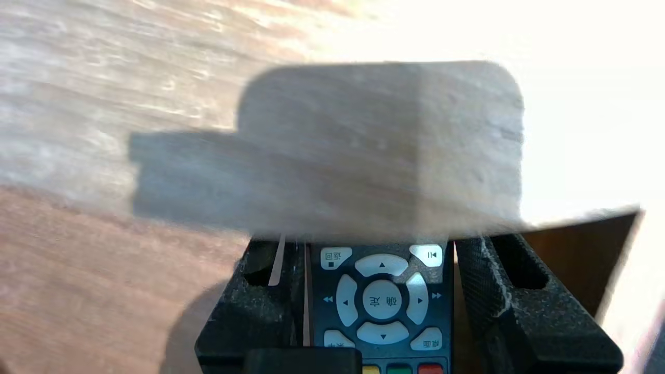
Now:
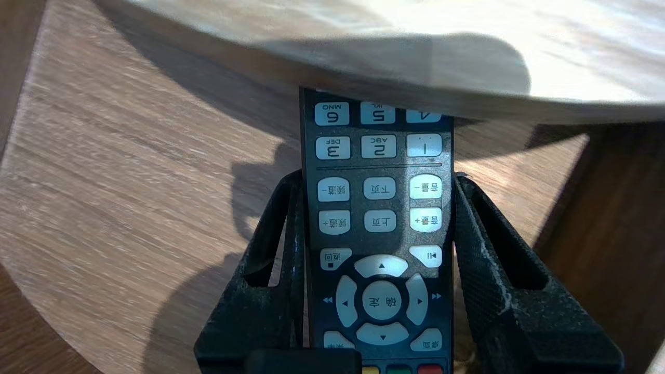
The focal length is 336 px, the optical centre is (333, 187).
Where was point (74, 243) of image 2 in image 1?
[54, 318]
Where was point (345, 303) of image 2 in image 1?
moved
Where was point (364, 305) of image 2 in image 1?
moved
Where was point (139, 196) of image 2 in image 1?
[109, 268]
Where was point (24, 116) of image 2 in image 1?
out of view
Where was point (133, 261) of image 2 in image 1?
[110, 329]
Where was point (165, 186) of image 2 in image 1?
[131, 257]
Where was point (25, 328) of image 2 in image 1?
out of view
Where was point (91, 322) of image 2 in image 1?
out of view
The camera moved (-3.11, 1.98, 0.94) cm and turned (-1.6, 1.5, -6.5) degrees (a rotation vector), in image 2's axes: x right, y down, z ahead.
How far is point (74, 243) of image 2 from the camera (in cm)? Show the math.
In image 1: (54, 318)
Lens distortion: small
Without the rotation = (54, 318) rotated by (1.6, -1.5, 6.5) degrees = (29, 277)
Shift in x = 29 - 74 = -45 px
Pixels from centre = 29 - 333 = -304 px
Depth = (focal length * move right - pixels from centre * move ahead) / shift = (336 * (-3.11) - (-304) * 0.94) / (-45) = (-1044.96 - (-285.76)) / (-45) = -759.2 / (-45) = 16.9 cm
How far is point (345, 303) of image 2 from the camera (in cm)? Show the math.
In image 1: it moved, so can't triangulate
Depth by eye: about 9.0 cm
